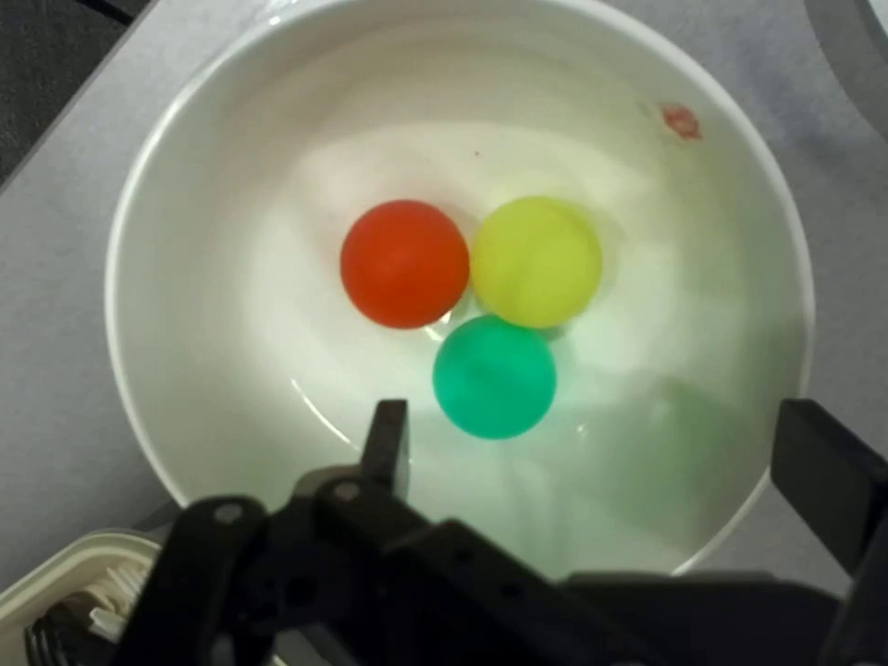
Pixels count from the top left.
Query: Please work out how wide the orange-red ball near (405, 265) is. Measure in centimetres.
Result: 4.0
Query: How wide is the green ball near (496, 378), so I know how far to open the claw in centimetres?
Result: 4.0
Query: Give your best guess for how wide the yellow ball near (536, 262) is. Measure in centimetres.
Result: 4.0
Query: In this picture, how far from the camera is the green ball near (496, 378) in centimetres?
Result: 21.4
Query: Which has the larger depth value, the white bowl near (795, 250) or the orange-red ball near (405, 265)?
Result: orange-red ball
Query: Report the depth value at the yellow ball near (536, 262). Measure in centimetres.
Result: 20.0
